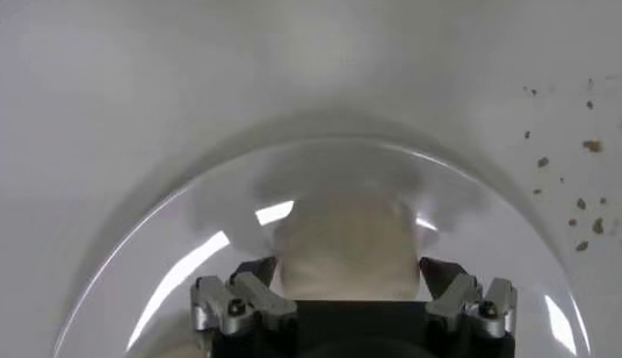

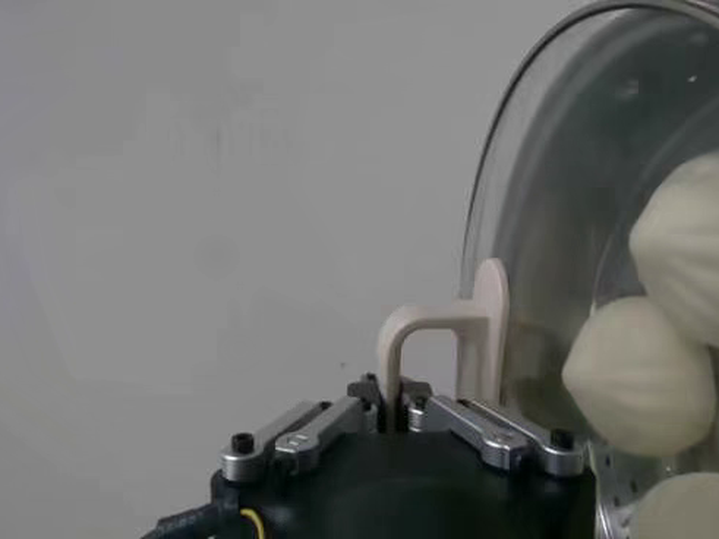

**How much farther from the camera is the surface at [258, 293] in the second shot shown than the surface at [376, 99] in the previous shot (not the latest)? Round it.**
10 inches

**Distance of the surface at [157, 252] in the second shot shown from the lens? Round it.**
20 inches

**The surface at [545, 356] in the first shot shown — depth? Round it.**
9 inches

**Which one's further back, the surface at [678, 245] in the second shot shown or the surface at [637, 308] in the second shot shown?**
the surface at [637, 308] in the second shot shown

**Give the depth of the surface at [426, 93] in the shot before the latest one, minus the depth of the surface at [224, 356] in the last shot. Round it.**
-10 inches

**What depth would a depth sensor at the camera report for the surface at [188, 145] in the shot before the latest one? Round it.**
9 inches

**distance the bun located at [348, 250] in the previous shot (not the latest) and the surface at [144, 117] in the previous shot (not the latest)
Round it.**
6 inches

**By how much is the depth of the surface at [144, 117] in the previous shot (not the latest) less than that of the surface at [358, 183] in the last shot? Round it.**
10 inches

